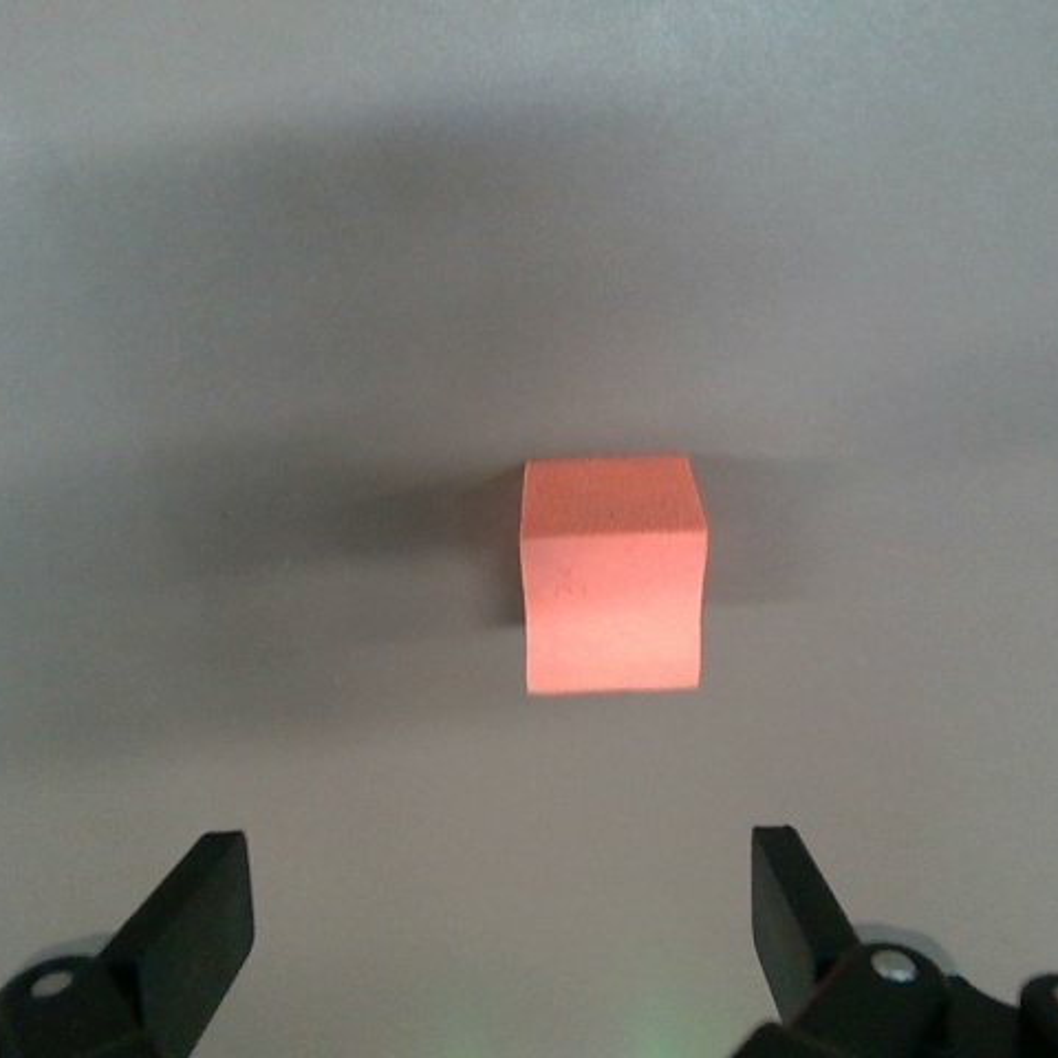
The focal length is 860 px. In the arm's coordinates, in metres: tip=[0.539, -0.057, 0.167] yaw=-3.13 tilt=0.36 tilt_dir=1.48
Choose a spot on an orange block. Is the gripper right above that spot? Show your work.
Orange block: at (613, 538)
Spot straight below the gripper: (533, 550)
Offset right in the image ~ 0.025 m
Offset up in the image ~ 0.004 m
Image right, in the arm's axes = (cos(yaw), sin(yaw)) = (cos(-3.13), sin(-3.13)) = (-1.000, -0.012)
Image up, in the arm's axes = (-sin(yaw), cos(yaw)) = (0.012, -1.000)
Move = offset right * image right + offset up * image up = 0.025 * (-1.000, -0.012) + 0.004 * (0.012, -1.000) = (-0.025, -0.004) m
Target = tip + move = (0.539, -0.057) + (-0.025, -0.004) = (0.514, -0.061) m
Distance to move = sqrt((-0.025)**2 + (-0.004)**2) = 0.025 m
Lined up (within 0.02 m)? 0.025 >= 0.02, so no
